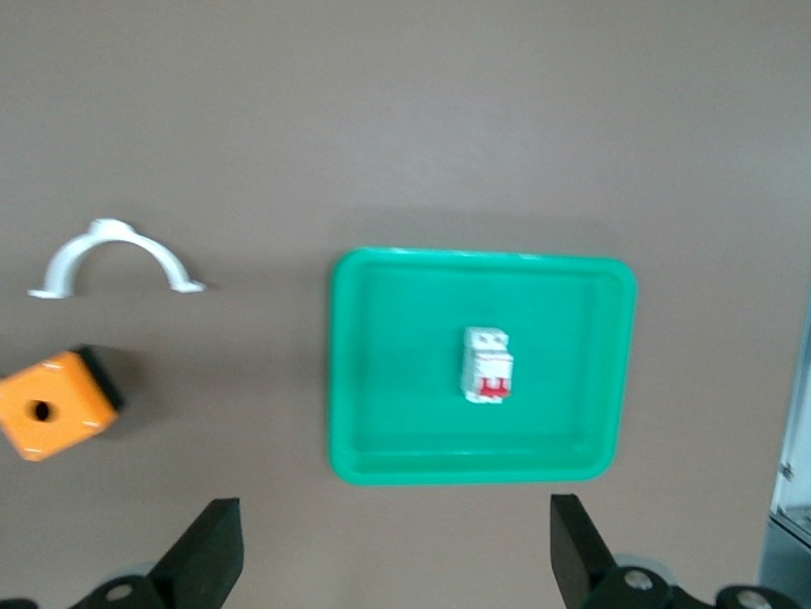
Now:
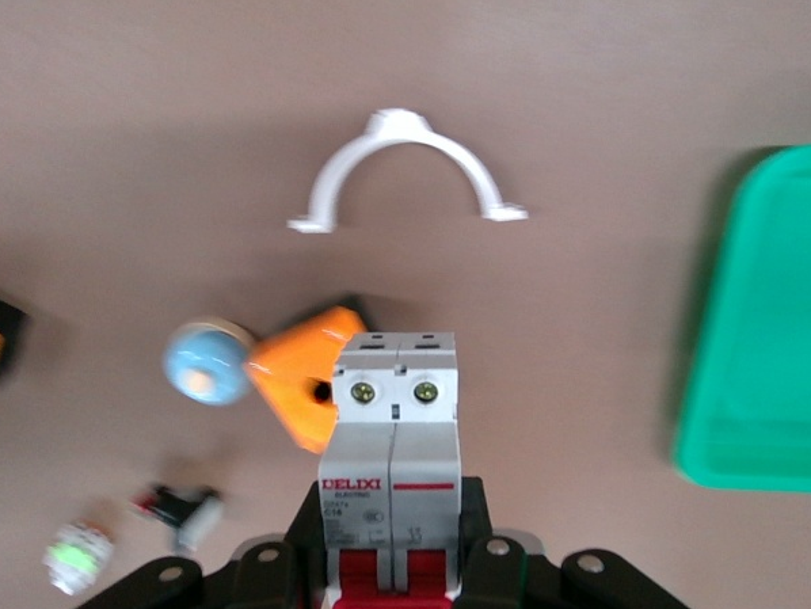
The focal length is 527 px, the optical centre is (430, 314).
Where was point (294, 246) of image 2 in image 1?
[35, 308]
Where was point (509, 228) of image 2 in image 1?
[192, 297]
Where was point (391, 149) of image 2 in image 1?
[107, 244]
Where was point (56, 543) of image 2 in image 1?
out of view
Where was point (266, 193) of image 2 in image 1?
[14, 271]
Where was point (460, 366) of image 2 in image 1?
[170, 399]
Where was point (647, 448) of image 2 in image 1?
[320, 460]
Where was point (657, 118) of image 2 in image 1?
[284, 229]
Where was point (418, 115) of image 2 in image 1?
[125, 223]
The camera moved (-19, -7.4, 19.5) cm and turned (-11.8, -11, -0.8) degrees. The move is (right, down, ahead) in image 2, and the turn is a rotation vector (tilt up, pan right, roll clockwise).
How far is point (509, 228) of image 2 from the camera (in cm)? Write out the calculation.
Match in image 1: (192, 297)
Lens distortion: small
Corrected for the turn = (192, 297) rotated by (11.8, 11, 0.8) degrees = (302, 188)
Parallax in x = 302 - 509 = -207 px
Pixels from centre = 302 - 430 = -128 px
Depth = (focal length × move right - pixels from centre × move ahead) / parallax = (527 × (-19) - (-128) × 19.5) / (-207) = (-10013 - (-2496)) / (-207) = -7517 / (-207) = 36.3 cm
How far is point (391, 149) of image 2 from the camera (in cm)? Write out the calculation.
Match in image 1: (107, 244)
Lens distortion: small
Corrected for the turn = (107, 244) rotated by (11.8, 11, 0.8) degrees = (223, 137)
Parallax in x = 223 - 391 = -168 px
Pixels from centre = 223 - 430 = -207 px
Depth = (focal length × move right - pixels from centre × move ahead) / parallax = (527 × (-19) - (-207) × 19.5) / (-168) = (-10013 - (-4036.5)) / (-168) = -5976.5 / (-168) = 35.6 cm
